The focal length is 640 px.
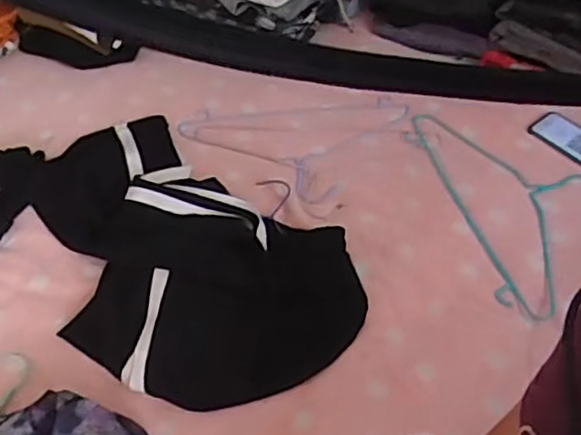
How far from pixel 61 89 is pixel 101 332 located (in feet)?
1.775

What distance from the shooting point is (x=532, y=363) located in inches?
30.38

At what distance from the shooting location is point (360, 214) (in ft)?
3.092

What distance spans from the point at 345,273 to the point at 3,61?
33.38 inches

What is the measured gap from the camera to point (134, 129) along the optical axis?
1061mm

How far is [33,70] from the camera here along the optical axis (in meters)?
1.201

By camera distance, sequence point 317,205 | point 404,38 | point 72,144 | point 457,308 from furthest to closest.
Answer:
point 404,38, point 72,144, point 317,205, point 457,308

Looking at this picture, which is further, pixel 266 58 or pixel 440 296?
pixel 266 58

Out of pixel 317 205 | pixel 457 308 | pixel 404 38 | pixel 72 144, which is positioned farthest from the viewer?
pixel 404 38

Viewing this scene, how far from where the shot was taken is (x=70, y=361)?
798mm

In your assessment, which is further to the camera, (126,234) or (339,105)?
(339,105)

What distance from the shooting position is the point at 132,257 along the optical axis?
85.3cm

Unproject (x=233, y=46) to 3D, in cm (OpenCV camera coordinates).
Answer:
(-10.6, -32.1, 118.3)

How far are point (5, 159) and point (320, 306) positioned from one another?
0.570 m

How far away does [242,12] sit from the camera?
1126 millimetres

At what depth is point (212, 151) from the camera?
1038mm

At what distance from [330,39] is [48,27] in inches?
21.18

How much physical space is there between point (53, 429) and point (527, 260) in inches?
24.48

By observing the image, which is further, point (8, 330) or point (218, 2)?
point (218, 2)

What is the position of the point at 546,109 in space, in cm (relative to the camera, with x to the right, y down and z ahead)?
(43.7, -18.5, 105.8)

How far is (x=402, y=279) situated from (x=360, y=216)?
0.417ft

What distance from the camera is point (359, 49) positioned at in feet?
4.058

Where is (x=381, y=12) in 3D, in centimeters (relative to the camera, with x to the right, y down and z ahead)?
(17.8, -40.0, 121.5)
